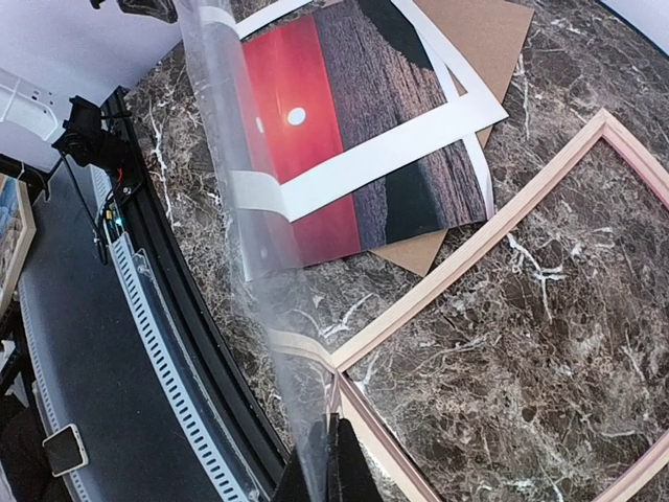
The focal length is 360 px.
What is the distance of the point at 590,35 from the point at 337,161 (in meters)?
0.395

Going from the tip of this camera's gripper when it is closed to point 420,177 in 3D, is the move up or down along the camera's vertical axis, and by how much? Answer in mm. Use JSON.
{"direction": "up", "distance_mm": 131}

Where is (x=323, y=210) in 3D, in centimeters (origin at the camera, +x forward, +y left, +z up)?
(39.9, 0.2, 4.6)

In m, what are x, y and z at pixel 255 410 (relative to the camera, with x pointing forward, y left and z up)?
(0.384, 0.081, -0.184)

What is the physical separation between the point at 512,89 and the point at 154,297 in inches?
21.24

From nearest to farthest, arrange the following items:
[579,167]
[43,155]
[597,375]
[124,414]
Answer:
[597,375], [579,167], [124,414], [43,155]

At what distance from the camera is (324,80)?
1.434ft

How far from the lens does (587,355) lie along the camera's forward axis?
278 millimetres

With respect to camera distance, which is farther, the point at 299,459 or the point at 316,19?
the point at 316,19

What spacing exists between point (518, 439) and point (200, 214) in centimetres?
46.7

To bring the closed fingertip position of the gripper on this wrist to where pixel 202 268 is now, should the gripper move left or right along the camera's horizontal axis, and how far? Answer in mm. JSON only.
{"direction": "left", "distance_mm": 159}

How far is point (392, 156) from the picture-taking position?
38.4cm

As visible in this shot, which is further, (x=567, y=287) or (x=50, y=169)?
(x=50, y=169)

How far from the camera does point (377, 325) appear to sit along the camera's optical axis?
0.339 m

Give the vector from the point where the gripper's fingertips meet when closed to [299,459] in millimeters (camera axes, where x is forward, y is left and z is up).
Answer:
(-24, 6, 6)

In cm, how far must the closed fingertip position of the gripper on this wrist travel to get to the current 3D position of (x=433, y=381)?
26.9

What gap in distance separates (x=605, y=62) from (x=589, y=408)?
1.348 ft

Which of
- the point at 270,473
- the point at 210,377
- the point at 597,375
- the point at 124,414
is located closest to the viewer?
the point at 597,375

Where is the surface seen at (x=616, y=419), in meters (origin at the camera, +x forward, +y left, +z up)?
(0.251, -0.295, -0.170)

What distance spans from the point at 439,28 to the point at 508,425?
1.572ft

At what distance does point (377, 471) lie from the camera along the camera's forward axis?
1.066ft

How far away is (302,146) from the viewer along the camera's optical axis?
1.400ft

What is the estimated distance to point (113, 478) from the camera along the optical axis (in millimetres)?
439

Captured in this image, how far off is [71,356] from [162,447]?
264 mm

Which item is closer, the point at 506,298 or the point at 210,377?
the point at 506,298

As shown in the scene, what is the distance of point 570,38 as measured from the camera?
1.099 feet

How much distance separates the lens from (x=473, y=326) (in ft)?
1.070
